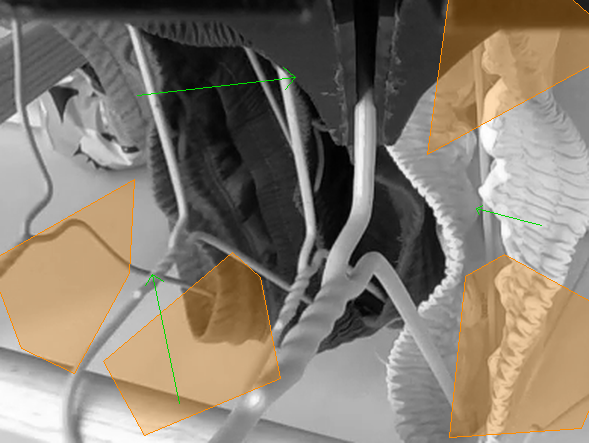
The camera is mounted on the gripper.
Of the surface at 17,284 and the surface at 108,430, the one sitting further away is the surface at 17,284.
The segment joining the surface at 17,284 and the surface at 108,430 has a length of 554 mm.
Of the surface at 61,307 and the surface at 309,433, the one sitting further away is the surface at 61,307.
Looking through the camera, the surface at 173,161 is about 366 mm away.
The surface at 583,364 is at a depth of 566 mm.
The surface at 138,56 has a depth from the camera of 327 mm.
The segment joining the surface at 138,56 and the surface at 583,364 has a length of 507 mm.
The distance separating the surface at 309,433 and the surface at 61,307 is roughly 540 mm.
